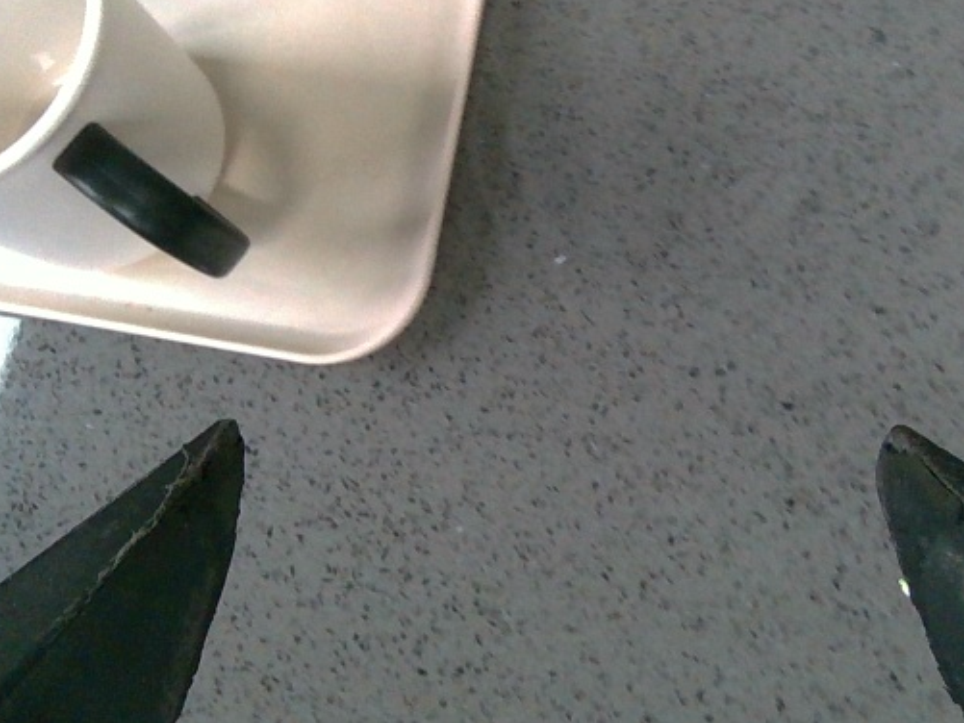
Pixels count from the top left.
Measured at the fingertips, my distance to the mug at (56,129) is 0.151 metres.
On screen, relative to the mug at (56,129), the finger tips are lower.
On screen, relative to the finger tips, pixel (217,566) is lower.
